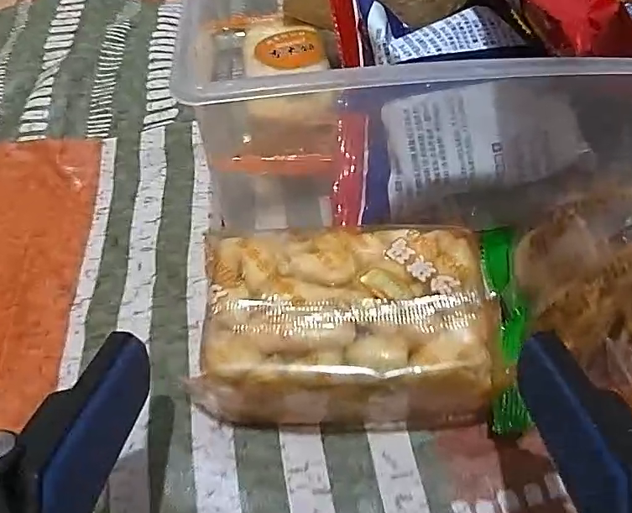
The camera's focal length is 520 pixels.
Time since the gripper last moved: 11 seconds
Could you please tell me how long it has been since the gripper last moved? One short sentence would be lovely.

It has been 11 seconds since the gripper last moved.

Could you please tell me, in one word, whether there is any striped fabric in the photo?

Yes

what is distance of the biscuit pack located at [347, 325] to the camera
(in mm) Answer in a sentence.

The camera is separated from the biscuit pack located at [347, 325] by 124 mm.

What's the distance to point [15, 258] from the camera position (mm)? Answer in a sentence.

Point [15, 258] appears at a camera distance of 177 mm.

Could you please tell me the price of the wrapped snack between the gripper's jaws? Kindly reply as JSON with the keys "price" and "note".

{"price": null, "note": "I'm sorry, but the price can't be told from the photo."}

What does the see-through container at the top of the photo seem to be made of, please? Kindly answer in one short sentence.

It seems to be made of clear plastic.

